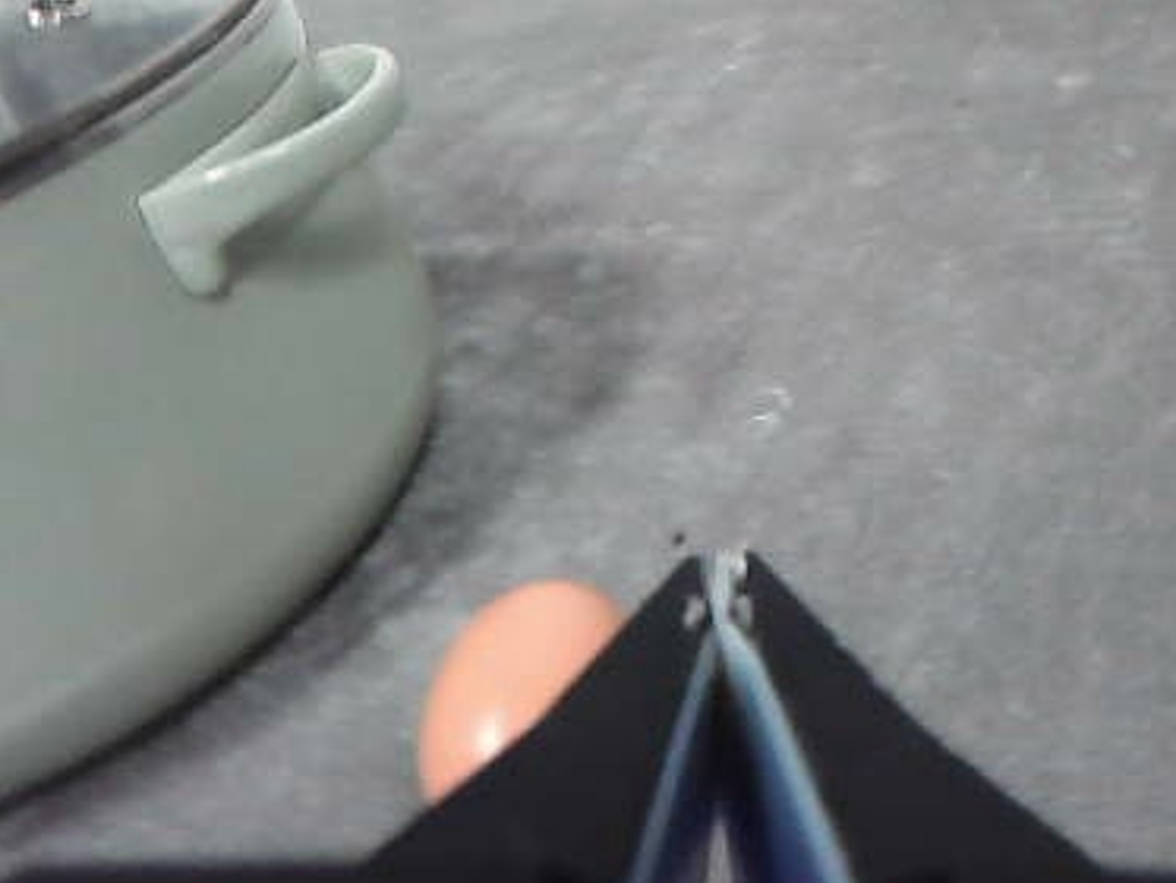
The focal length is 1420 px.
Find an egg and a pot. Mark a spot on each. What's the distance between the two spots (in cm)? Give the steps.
Egg: at (531, 638), depth ≈ 27.5 cm
Pot: at (61, 339), depth ≈ 28.0 cm
Offset across the image ≈ 10.9 cm
Depth offset = 28.0 - 27.5 = 0.5 cm
Distance = sqrt(offset across the image^2 + depth offset^2) = sqrt(10.9^2 + 0.5^2) = 10.9 cm
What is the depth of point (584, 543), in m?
0.36
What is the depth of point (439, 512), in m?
0.38
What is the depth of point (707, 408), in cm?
39.5
